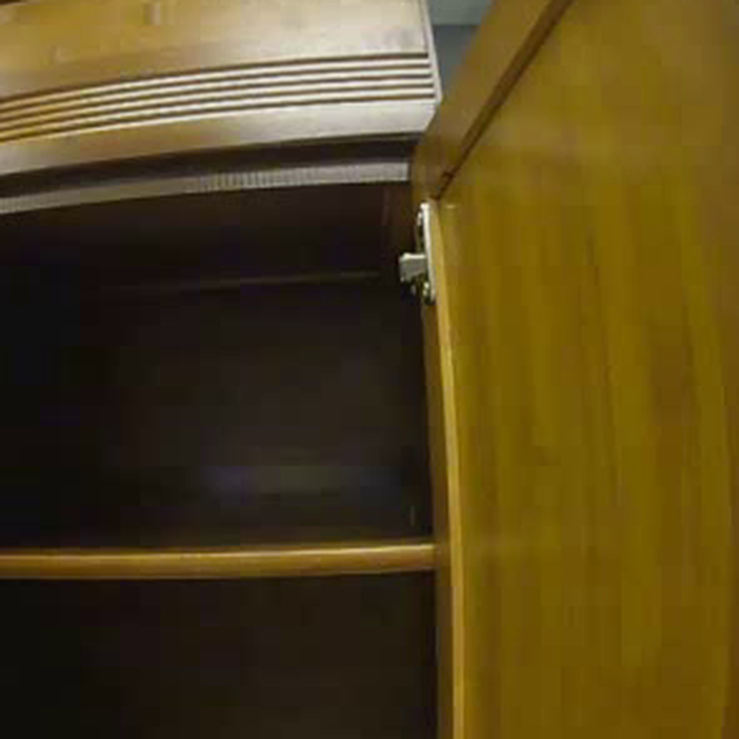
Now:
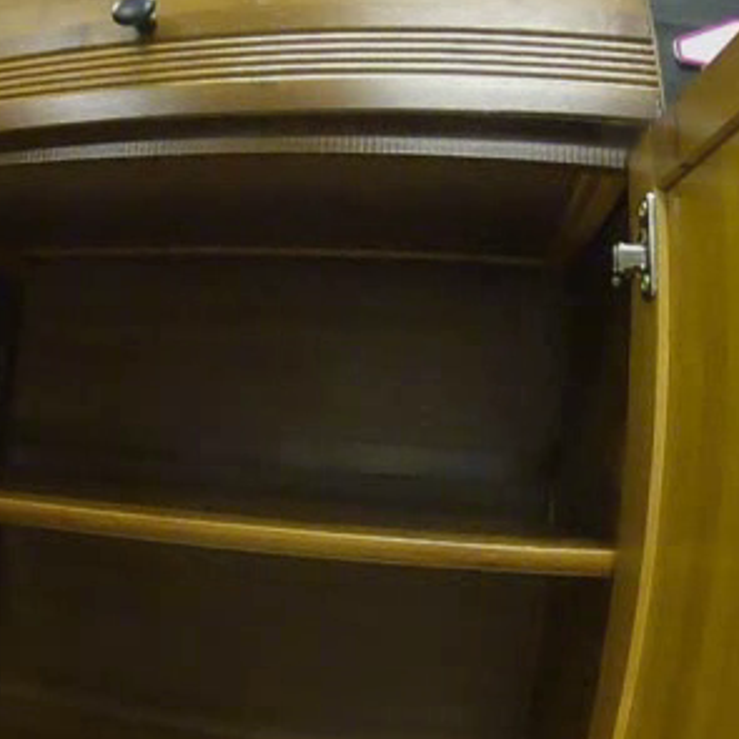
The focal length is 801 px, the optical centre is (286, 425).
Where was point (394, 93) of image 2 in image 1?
[191, 134]
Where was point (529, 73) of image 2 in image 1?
[315, 100]
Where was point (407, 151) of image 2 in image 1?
[209, 188]
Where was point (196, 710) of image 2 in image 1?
[105, 737]
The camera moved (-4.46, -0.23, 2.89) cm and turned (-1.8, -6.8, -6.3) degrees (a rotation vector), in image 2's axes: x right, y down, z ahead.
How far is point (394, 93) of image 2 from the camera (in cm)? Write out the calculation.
Same point in image 1: (191, 134)
Lens distortion: too large to triangulate
Estimated depth ≈ 39.9 cm
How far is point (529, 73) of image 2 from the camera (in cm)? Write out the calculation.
Same point in image 1: (315, 100)
Lens distortion: too large to triangulate
Estimated depth ≈ 38.4 cm
